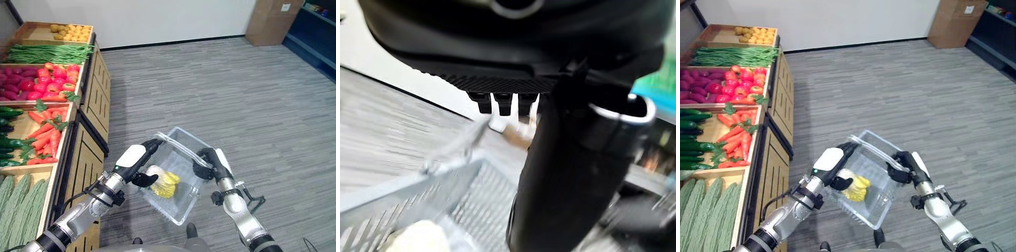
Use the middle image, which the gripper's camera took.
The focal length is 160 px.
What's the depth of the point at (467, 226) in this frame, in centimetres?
Around 38.6 centimetres.
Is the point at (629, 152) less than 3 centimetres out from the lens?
No.
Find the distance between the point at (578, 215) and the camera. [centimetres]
Around 6.3 centimetres.
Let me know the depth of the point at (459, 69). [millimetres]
Around 62 millimetres.
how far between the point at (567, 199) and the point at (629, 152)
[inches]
Around 1.1 inches.
